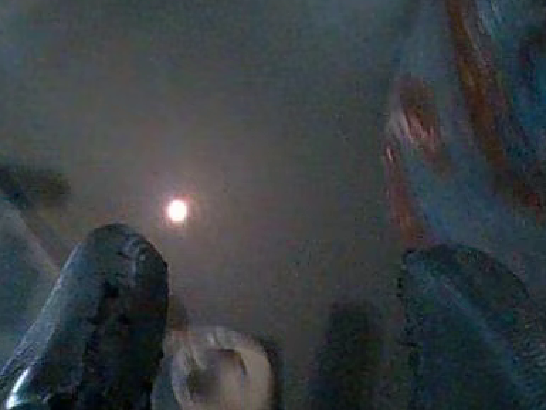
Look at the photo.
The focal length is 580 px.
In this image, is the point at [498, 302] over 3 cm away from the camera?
yes
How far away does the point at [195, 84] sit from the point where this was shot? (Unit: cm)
Relative to the camera, the point at [195, 84] sits at a depth of 17.7 cm.
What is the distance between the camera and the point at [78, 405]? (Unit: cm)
The point at [78, 405] is at a depth of 6.0 cm.
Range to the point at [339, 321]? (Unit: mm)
Seen from the camera, the point at [339, 321] lies at a depth of 150 mm.
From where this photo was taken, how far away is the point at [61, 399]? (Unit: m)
The point at [61, 399] sits 0.060 m from the camera.
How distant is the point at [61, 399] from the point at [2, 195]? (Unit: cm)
The segment joining the point at [2, 195] and the point at [61, 399] has a length of 11.7 cm.
